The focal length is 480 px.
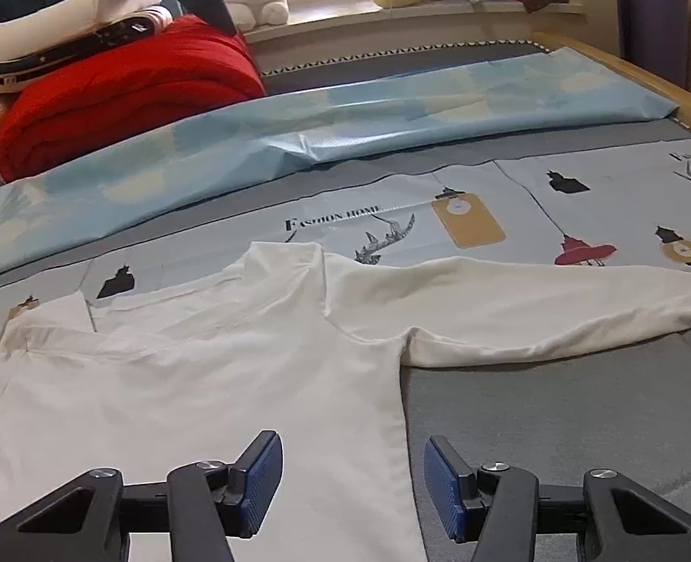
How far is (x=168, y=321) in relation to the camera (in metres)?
0.507

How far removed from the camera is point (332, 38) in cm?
127.1

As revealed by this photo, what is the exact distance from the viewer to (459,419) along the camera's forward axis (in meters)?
0.350

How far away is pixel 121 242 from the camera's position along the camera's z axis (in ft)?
2.236

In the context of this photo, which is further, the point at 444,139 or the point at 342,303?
the point at 444,139

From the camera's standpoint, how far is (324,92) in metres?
0.888

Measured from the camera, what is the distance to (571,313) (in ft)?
1.360

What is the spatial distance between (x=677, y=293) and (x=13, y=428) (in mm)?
691

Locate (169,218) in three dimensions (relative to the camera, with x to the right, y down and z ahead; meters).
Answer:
(-0.269, -0.100, 0.713)

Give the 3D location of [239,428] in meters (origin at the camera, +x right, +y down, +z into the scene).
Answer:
(-0.085, 0.116, 0.371)

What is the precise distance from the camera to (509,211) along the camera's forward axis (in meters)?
0.565

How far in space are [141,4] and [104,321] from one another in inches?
31.05

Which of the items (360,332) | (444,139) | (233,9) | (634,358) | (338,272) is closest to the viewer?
(634,358)

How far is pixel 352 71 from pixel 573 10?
0.741m

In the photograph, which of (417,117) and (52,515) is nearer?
(52,515)

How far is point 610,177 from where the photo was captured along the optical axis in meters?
0.604

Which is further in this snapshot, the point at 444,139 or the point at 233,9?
the point at 233,9

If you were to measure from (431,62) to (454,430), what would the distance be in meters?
1.076

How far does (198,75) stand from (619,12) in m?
1.112

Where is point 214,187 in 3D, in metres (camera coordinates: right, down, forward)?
(-0.204, -0.148, 0.736)

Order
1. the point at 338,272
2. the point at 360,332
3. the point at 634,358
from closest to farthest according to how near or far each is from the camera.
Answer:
the point at 634,358
the point at 360,332
the point at 338,272

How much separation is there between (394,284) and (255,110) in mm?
529

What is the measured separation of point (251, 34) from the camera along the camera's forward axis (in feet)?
4.077
